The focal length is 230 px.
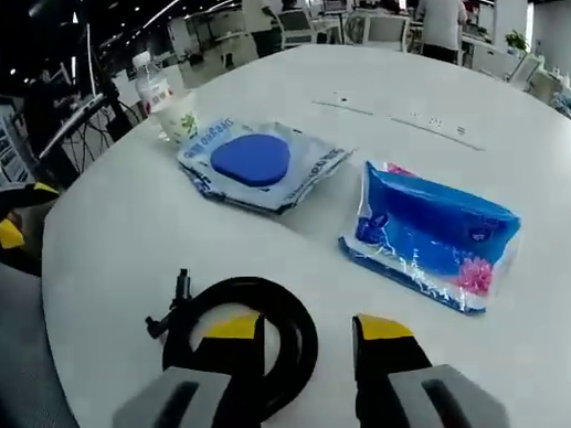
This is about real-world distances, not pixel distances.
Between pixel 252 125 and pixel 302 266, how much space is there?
223 mm

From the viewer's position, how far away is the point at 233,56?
4014 millimetres

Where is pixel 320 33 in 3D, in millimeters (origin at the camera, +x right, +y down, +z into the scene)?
(369, -2204, 2196)

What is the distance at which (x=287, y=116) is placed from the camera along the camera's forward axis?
338mm

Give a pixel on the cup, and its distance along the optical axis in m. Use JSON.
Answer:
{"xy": [180, 121], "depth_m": 0.298}

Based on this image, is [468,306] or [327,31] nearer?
[468,306]

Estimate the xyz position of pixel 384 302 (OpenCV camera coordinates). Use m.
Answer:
(0.066, 0.060, 0.140)

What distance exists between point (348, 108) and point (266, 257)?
269 millimetres

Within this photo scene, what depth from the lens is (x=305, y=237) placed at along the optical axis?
0.618 ft

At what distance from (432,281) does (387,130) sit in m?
0.21

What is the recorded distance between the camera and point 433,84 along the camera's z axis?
38.0 centimetres

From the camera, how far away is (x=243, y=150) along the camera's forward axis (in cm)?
27.1

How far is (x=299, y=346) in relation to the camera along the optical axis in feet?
0.42

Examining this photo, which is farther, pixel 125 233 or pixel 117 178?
pixel 117 178

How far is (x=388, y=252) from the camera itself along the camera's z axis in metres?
0.16

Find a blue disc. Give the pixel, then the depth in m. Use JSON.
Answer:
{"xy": [258, 164], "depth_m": 0.247}

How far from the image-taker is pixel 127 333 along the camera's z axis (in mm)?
154

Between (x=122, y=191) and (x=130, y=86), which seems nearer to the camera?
(x=122, y=191)
